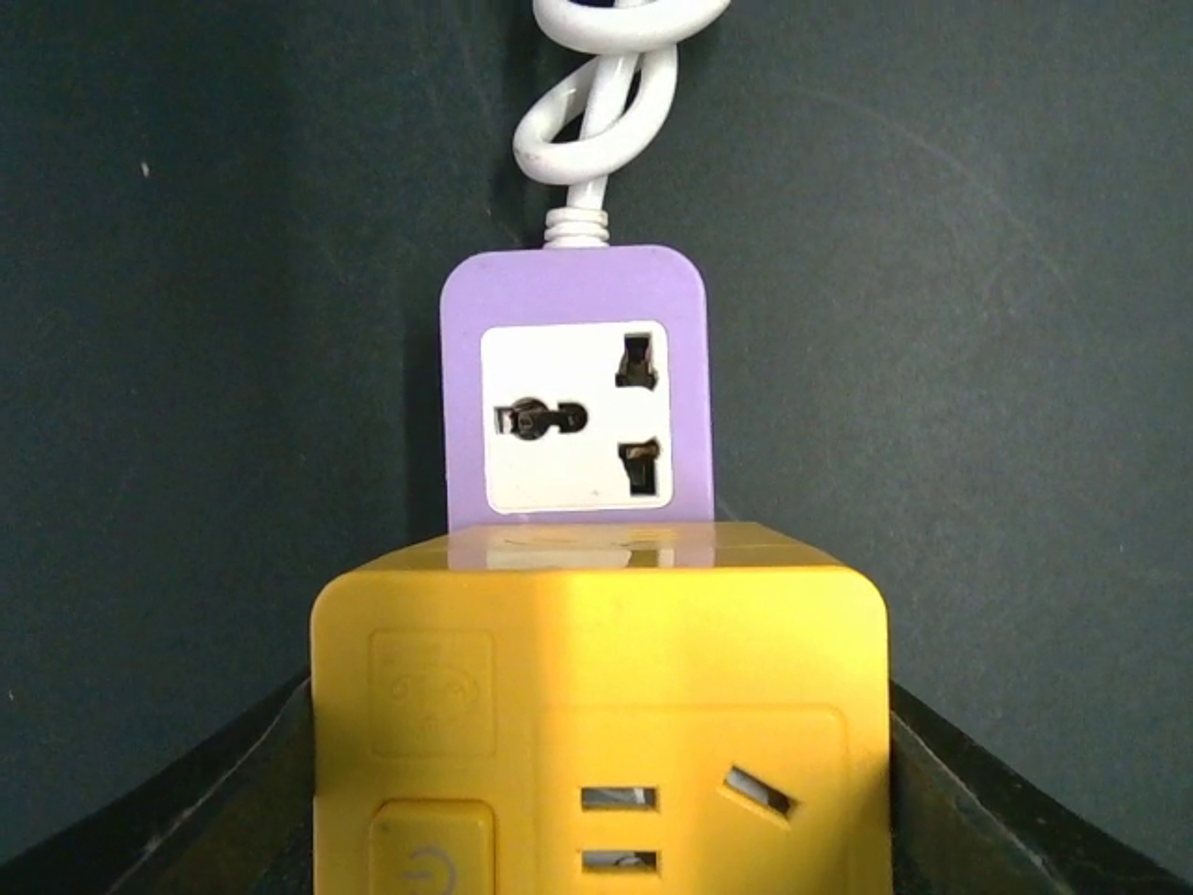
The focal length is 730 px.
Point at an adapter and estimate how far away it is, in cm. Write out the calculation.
Location: (578, 420)
Endpoints: (445, 391), (708, 382)
Size in pixels = √((708 - 445)² + (391 - 382)²) = 263 px
Real size ≈ 4.8 cm
Depth = focal length · real size / size in pixels = 730 · 4.8 / 263 = 13.3 cm
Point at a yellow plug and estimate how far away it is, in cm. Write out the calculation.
Location: (565, 709)
Endpoints: (315, 708), (888, 708)
Size in pixels = 888 - 315 = 573 px
Real size ≈ 6.0 cm
Depth = focal length · real size / size in pixels = 730 · 6.0 / 573 = 7.6 cm
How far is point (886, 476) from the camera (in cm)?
16.0
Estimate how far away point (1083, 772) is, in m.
0.159
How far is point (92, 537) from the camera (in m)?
0.169
